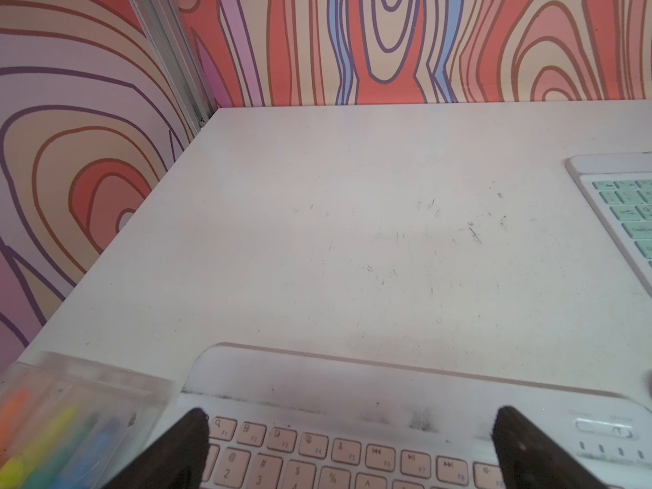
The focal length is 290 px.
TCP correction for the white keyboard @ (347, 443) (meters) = 0.00 to the left and 0.06 down
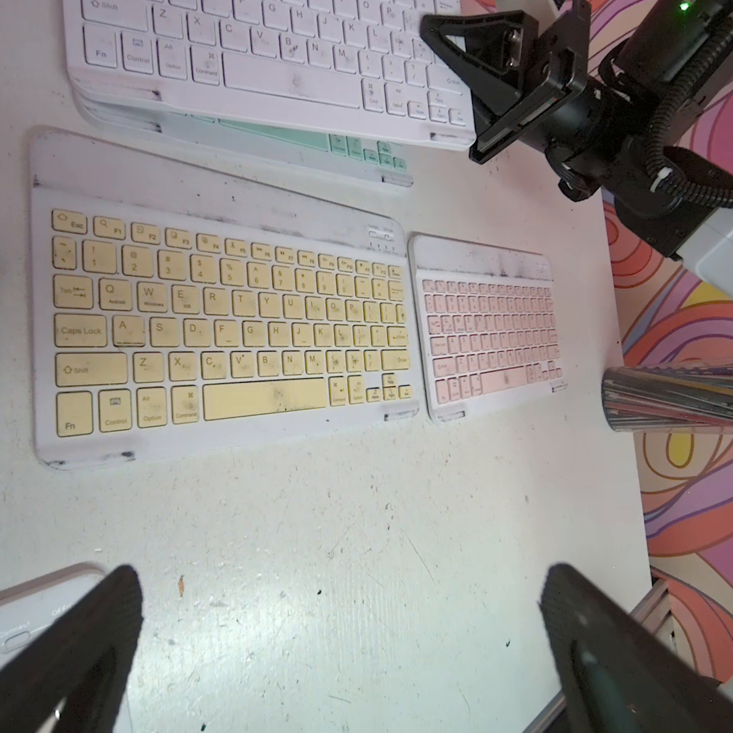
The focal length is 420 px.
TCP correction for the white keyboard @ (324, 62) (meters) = 0.01 to the left and 0.12 up
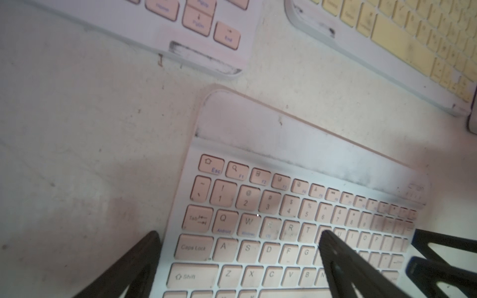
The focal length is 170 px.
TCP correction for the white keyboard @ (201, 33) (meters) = 0.02 to the left and 0.10 up
